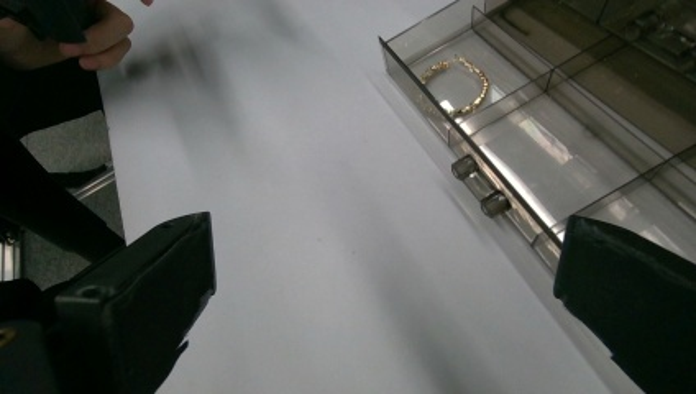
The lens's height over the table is 184 millimeters.
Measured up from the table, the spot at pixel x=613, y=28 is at 41 millimeters.
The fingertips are 82 millimeters off the table.
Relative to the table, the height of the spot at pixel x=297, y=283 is 0 millimeters.
